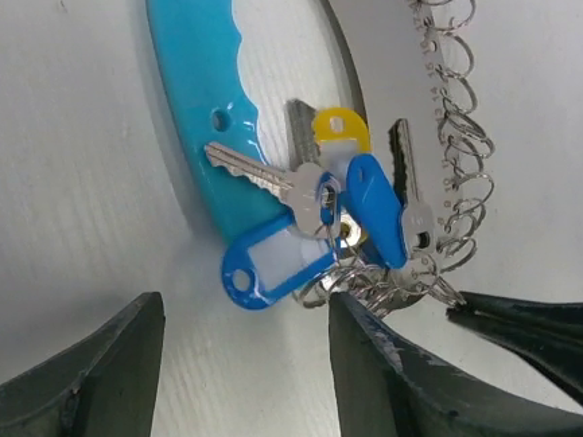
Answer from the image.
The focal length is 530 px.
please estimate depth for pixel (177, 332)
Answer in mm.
Approximately 153 mm.
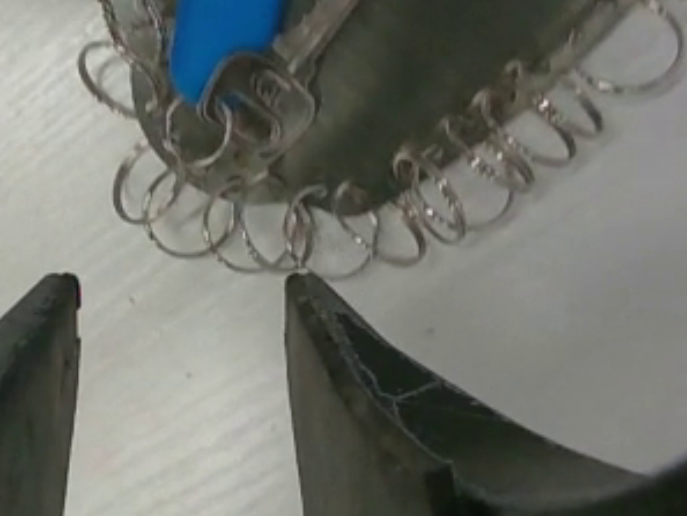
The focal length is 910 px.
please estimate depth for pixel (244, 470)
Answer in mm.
Approximately 224 mm.
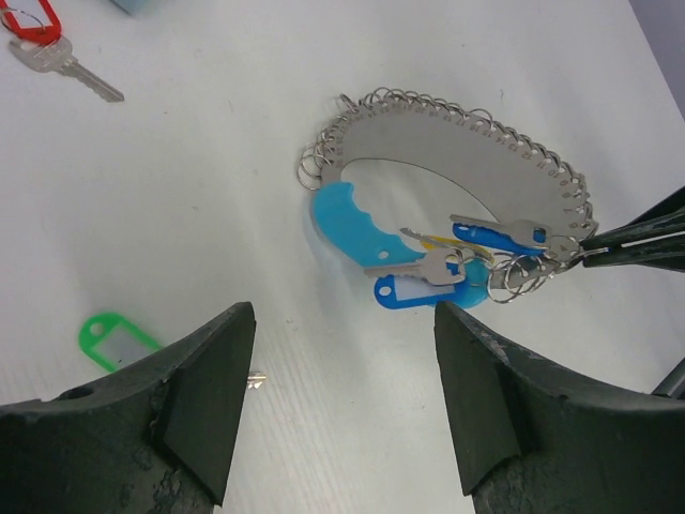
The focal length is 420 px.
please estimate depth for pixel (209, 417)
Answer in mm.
Approximately 100 mm.
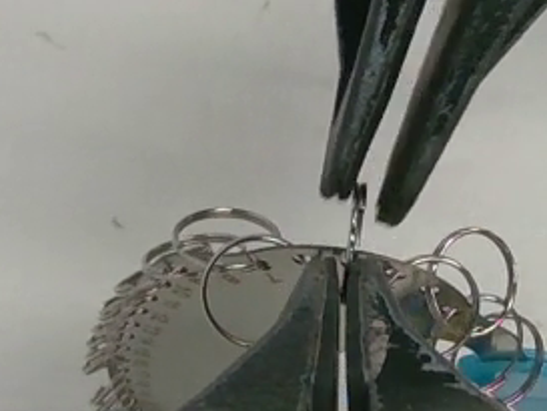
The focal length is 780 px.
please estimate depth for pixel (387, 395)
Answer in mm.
Approximately 84 mm.
